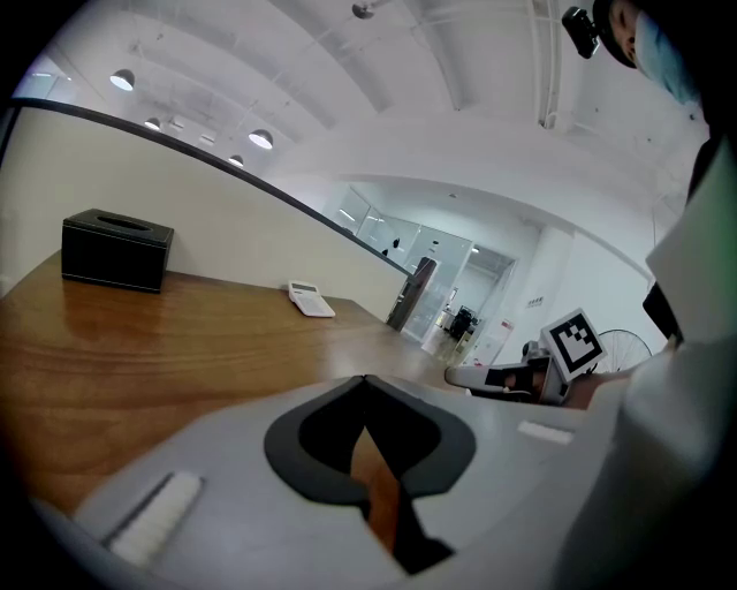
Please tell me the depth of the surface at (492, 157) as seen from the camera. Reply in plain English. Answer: The surface at (492, 157) sits 1.43 meters from the camera.
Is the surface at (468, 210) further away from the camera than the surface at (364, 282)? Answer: yes
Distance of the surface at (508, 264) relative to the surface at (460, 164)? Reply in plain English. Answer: The vector from the surface at (460, 164) to the surface at (508, 264) has a length of 2.72 meters.
